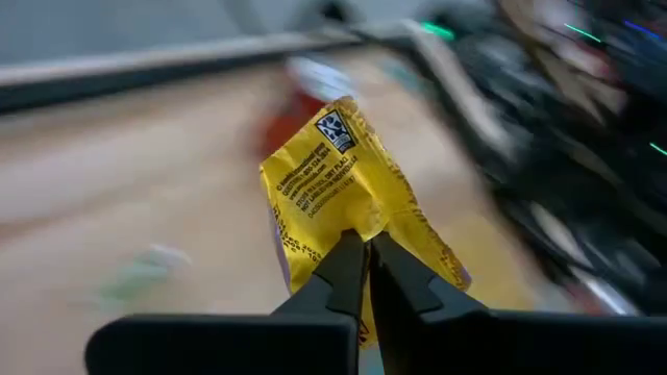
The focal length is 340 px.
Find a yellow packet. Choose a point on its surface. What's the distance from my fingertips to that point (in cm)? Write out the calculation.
Where the fingertips would meet: at (366, 249), depth ~ 11.0 cm
Yellow packet: at (337, 186), depth ~ 11.2 cm
Forward = object depth - fingertip depth = 11.2 - 11.0 = 0.2 cm
Right of the fingertips ~ -1.0 cm
Down from the fingertips ~ -2.0 cm
Straight-line distance = sqrt(forward**2 + right**2 + down**2) = sqrt(0.2**2 + (-1.0)**2 + (-2.0)**2) = 2.2 cm
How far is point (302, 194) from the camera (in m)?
0.11
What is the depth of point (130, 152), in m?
0.31
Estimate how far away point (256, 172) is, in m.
0.38
